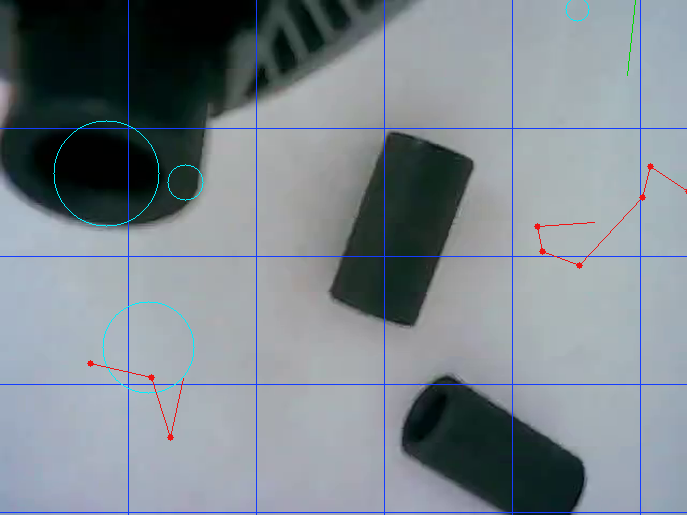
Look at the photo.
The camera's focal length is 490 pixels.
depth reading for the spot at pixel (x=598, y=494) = 198 mm.
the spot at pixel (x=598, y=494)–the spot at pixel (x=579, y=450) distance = 18 mm.
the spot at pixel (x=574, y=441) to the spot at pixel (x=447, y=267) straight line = 88 mm.
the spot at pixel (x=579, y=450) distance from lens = 202 mm.
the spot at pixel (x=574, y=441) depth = 203 mm.
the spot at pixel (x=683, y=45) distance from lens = 227 mm.
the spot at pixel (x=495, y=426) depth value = 197 mm.
